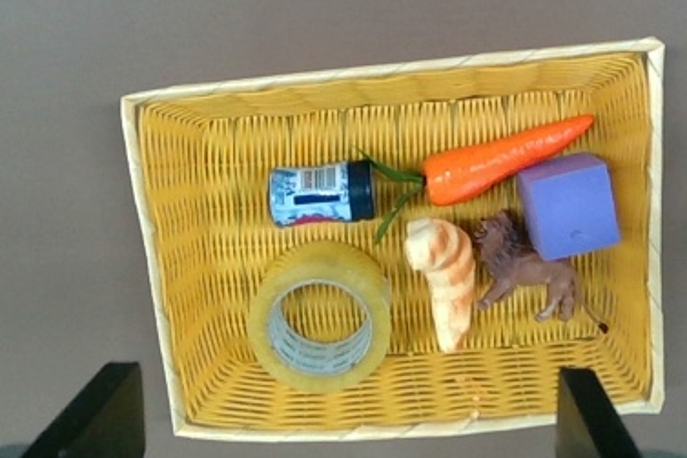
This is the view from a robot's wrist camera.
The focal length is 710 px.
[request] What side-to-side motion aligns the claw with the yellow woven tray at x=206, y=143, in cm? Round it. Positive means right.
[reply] -14
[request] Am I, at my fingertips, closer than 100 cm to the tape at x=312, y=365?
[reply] yes
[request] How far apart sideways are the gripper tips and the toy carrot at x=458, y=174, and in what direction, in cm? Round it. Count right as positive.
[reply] 6
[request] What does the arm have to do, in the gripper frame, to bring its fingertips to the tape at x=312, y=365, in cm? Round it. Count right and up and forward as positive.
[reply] [-6, -18, 38]
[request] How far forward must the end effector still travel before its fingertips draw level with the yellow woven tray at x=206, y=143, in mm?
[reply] 405
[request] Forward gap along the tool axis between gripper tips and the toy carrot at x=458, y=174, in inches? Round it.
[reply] 15
